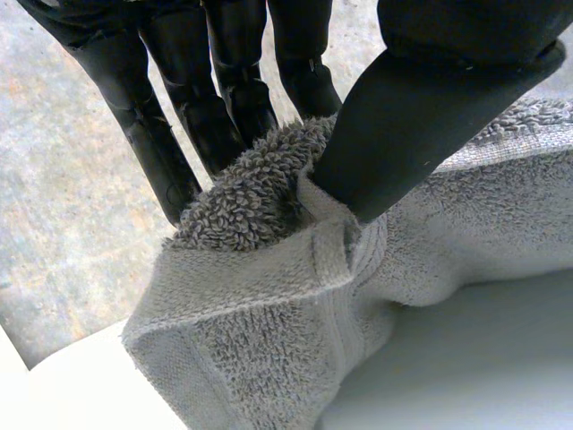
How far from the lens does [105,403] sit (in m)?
0.430

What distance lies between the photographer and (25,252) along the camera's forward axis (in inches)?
22.25

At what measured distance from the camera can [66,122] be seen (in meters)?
0.561

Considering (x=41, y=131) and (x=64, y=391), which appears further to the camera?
(x=41, y=131)

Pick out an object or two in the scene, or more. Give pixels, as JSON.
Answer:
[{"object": "towel", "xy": [269, 340]}]

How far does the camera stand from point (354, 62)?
0.704 metres

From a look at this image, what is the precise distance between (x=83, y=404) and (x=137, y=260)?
242 mm

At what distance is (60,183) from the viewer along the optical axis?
56.9cm

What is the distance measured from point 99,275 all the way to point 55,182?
0.557ft

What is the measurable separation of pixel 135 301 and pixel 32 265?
172mm

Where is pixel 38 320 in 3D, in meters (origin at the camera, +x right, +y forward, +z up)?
(-0.417, 0.582, -0.171)

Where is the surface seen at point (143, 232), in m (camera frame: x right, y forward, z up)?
(-0.253, 0.617, -0.025)

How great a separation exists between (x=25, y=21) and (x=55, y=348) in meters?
0.525

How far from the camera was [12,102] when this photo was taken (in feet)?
1.762

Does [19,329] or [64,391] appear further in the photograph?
[19,329]

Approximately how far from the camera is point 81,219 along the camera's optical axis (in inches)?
23.01

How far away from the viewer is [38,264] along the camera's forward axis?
57.3 centimetres

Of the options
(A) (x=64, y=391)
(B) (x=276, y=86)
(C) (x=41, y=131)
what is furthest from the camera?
(B) (x=276, y=86)
